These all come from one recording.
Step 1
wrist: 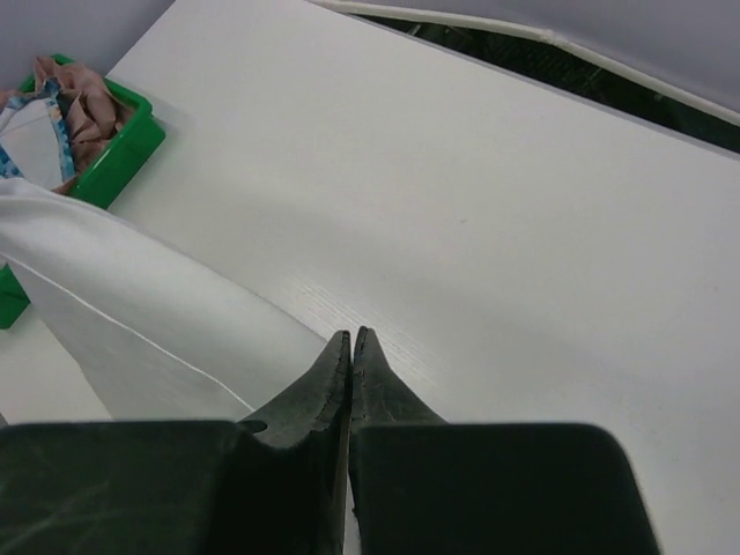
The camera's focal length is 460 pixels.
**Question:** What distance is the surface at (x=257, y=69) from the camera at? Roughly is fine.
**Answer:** About 651 millimeters

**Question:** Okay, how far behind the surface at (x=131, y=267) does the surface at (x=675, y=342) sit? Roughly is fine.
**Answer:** About 150 millimeters

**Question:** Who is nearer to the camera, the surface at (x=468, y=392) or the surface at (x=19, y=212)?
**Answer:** The surface at (x=19, y=212)

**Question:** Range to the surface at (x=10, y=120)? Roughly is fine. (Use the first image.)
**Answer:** About 607 millimeters

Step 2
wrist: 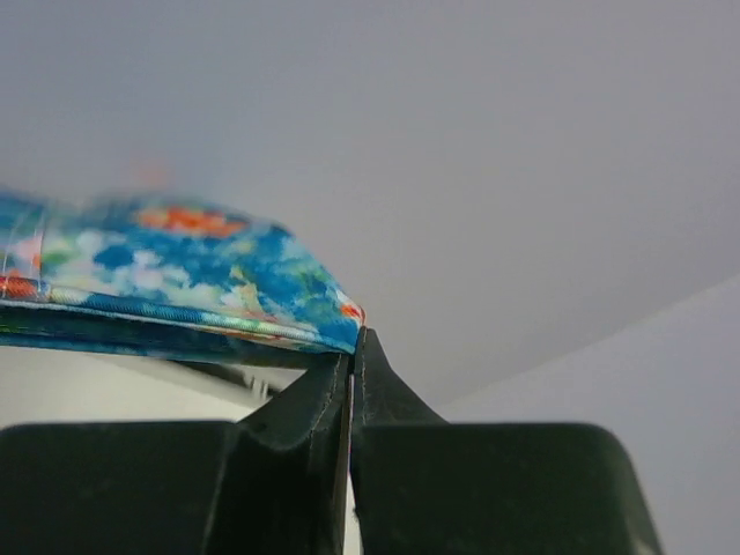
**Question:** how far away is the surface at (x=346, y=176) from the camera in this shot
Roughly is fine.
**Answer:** About 334 millimeters

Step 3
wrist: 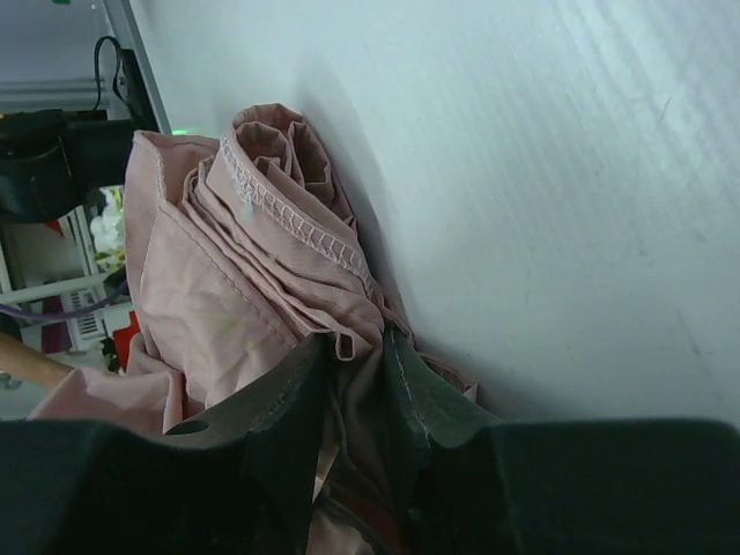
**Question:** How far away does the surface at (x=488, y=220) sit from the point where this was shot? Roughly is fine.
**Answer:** About 102 millimeters

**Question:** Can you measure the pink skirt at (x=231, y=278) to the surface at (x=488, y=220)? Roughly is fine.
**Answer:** About 92 millimeters

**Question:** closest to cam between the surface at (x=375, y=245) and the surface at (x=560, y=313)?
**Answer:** The surface at (x=560, y=313)

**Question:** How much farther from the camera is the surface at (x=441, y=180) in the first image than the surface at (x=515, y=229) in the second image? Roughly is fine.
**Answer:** 156 millimeters

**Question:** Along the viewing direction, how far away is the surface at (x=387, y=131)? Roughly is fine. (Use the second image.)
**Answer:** About 302 millimeters

